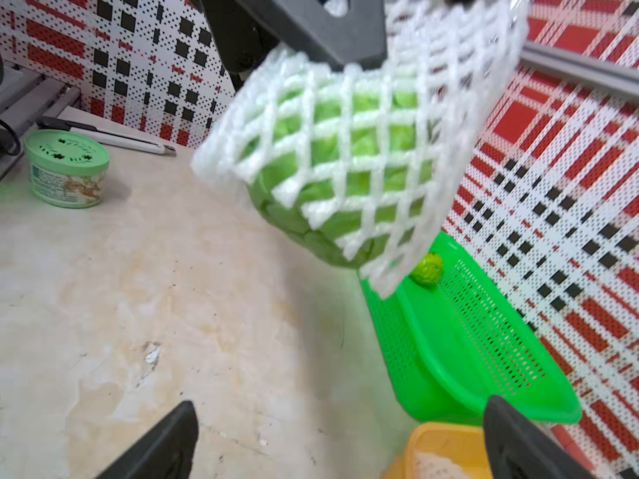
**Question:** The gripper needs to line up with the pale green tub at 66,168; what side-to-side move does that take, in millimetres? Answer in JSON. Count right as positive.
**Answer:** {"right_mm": -277}

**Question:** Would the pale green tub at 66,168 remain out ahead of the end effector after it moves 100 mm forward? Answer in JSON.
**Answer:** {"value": true}

